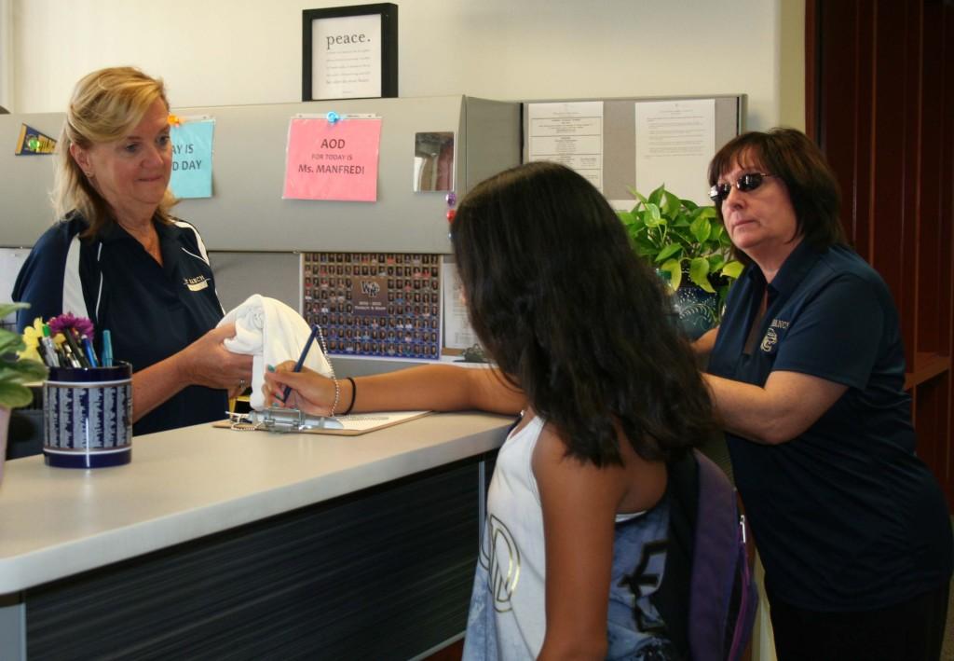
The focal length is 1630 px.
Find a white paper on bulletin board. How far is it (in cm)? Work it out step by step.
Pixel: (675, 146)
Edge pixels: (675, 102), (675, 194)
Apparent size = 194 − 102 = 92 px
True size ≈ 22.1 cm
Depth = focal length × true size / apparent size = 1630 × 22.1 / 92 = 391.6 cm
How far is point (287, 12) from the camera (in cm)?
443.2
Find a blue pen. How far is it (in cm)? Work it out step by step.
Pixel: (302, 359)
Edge pixels: (283, 401), (317, 323)
Apparent size = √((317 − 283)² + (401 − 323)²) = 85 px
True size ≈ 13.0 cm
Depth = focal length × true size / apparent size = 1630 × 13.0 / 85 = 249.3 cm
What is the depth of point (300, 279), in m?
4.338
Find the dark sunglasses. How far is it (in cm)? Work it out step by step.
Pixel: (741, 185)
Edge pixels: (709, 197), (773, 175)
Apparent size = √((773 − 709)² + (197 − 175)²) = 68 px
True size ≈ 12.1 cm
Depth = focal length × true size / apparent size = 1630 × 12.1 / 68 = 290.0 cm
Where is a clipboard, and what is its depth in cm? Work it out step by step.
Pixel: (347, 422)
Edge pixels: (213, 426), (431, 411)
Apparent size = √((431 − 213)² + (426 − 411)²) = 219 px
True size ≈ 33.5 cm
Depth = focal length × true size / apparent size = 1630 × 33.5 / 219 = 249.3 cm
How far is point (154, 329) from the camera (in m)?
3.032
